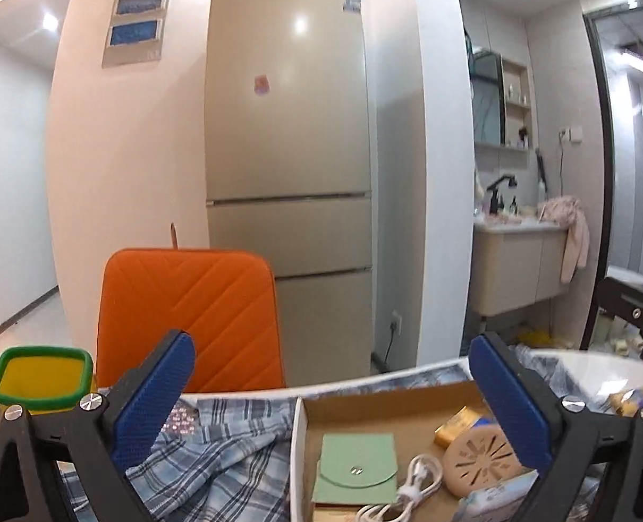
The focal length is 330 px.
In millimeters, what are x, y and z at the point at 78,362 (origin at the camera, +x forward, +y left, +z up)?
(302, 293, -129)

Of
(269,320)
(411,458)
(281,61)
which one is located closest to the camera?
(411,458)

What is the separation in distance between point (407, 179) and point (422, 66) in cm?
46.8

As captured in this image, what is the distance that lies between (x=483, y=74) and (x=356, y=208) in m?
1.34

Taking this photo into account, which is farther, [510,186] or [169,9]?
[510,186]

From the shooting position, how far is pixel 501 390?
82 mm

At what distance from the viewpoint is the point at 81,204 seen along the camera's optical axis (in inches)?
48.45

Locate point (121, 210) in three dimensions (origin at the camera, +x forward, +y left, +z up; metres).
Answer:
(1.292, 0.922, 0.216)

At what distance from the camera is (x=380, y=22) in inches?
50.13

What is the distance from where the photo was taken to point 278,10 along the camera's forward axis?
81.1cm

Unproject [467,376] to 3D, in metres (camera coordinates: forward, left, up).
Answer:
(0.432, -0.215, -0.176)

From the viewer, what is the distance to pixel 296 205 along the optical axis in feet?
3.19

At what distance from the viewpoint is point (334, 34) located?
874 millimetres

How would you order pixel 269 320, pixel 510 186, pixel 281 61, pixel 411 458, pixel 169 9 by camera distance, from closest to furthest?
pixel 411 458 → pixel 269 320 → pixel 281 61 → pixel 169 9 → pixel 510 186

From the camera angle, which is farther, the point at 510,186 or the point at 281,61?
the point at 510,186

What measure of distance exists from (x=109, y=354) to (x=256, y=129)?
2.359 ft

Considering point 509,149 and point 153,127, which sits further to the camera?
point 509,149

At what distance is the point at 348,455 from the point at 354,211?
2.721 ft

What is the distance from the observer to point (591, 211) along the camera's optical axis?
56.09 inches

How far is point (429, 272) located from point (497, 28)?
68.28 inches

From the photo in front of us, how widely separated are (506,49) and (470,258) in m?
1.51

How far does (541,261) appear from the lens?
54.10 inches

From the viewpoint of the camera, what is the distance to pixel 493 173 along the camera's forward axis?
1688mm
